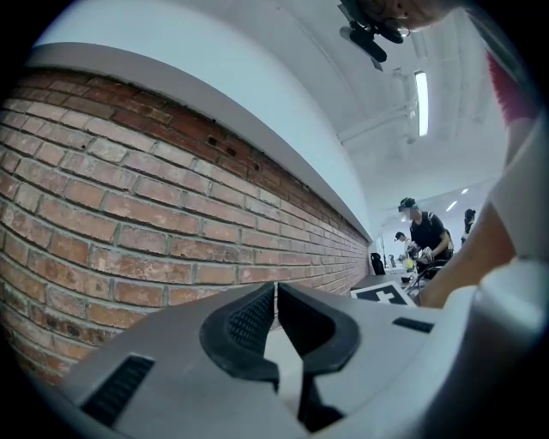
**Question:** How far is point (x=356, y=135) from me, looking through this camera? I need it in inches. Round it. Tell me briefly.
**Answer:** Somewhere near 65 in.

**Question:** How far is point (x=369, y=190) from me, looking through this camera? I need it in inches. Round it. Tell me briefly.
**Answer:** Somewhere near 112 in.

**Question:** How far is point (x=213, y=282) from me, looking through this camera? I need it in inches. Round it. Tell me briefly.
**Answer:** Somewhere near 12 in.

